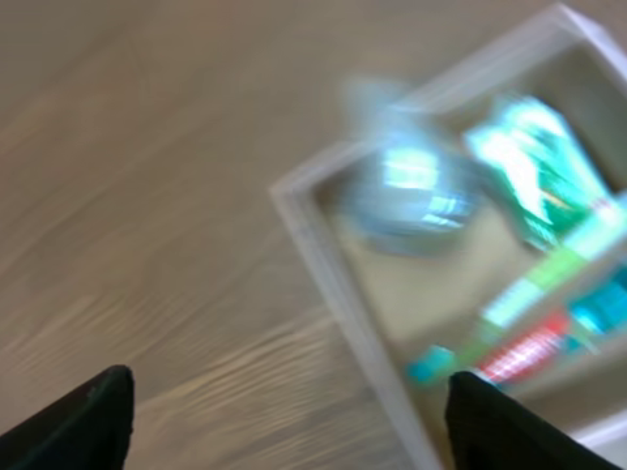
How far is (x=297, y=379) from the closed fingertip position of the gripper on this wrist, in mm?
264

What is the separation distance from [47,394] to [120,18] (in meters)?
0.402

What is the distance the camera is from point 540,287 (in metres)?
0.285

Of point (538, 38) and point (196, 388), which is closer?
point (538, 38)

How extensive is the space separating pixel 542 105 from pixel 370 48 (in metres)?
0.150

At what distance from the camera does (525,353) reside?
302 mm

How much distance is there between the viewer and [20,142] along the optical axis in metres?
0.470

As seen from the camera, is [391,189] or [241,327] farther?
[241,327]

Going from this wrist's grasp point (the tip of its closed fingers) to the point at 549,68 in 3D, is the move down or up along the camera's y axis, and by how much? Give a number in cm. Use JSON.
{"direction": "up", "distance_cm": 13.2}

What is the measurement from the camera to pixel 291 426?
1.118 ft

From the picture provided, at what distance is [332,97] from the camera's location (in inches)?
14.76

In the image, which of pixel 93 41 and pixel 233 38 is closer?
pixel 233 38

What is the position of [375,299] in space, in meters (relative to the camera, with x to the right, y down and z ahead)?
(0.048, 0.051, 0.339)

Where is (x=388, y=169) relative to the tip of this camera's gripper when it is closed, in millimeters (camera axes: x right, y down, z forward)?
(42, -66, 117)

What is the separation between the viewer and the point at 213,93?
16.11 inches

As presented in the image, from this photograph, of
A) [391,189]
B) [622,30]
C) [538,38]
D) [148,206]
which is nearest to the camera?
[391,189]

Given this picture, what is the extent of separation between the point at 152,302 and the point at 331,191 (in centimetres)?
22.3

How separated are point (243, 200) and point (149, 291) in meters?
0.126

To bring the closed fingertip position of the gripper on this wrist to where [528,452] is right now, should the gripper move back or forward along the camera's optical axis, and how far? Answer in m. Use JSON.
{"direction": "back", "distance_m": 0.030}

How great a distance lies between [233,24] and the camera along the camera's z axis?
414 millimetres

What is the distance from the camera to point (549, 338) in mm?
299

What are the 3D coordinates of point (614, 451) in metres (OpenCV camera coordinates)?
(0.196, 0.141, 0.283)

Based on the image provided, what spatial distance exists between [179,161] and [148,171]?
3.7 cm

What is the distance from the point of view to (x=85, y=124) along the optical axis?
44.8cm

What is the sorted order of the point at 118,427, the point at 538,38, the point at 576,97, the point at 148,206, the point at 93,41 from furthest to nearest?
the point at 93,41
the point at 148,206
the point at 576,97
the point at 538,38
the point at 118,427

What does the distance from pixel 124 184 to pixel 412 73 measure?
293 millimetres

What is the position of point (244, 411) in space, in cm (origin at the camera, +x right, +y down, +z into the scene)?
(-5.8, 14.9, 35.3)
